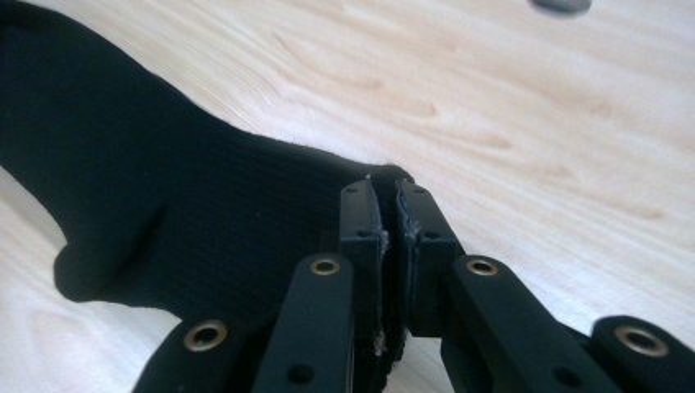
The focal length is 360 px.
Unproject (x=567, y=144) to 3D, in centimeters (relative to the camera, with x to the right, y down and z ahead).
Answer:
(13.3, -3.1, 21.3)

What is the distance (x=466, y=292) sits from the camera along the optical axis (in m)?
0.07

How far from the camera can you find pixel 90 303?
173 millimetres

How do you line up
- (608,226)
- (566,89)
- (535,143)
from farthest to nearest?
(566,89)
(535,143)
(608,226)

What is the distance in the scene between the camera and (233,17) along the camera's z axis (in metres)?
0.28

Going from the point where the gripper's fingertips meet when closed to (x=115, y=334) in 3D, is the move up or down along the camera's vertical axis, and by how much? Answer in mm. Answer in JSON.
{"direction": "down", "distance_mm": 59}

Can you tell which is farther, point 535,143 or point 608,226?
point 535,143

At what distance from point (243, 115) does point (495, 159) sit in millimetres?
159

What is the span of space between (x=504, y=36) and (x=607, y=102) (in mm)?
85

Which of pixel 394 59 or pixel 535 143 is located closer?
pixel 535 143

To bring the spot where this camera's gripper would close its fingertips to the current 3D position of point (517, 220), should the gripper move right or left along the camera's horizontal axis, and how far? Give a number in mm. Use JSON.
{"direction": "right", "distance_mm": 82}

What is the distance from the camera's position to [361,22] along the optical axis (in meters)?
0.28

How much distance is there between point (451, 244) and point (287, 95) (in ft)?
0.63

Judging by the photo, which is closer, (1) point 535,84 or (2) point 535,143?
(2) point 535,143

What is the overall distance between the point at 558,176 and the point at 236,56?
228 millimetres

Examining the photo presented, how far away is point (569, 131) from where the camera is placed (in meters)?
0.22

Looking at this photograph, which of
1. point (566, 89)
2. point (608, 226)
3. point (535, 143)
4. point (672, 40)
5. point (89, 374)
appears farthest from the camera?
point (672, 40)

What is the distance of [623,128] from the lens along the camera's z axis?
218 mm

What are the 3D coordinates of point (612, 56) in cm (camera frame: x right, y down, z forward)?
(18.8, -9.9, 25.1)

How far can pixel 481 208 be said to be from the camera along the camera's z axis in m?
0.19

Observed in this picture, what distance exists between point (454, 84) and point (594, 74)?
97 millimetres

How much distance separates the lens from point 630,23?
26.8 cm

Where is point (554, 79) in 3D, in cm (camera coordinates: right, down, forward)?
(14.1, -7.9, 24.0)

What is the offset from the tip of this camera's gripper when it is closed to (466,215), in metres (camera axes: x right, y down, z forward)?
(0.056, 0.004, 0.080)

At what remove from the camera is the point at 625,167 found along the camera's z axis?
0.20m

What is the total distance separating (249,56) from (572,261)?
243mm

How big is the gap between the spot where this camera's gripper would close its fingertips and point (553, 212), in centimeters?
13.0
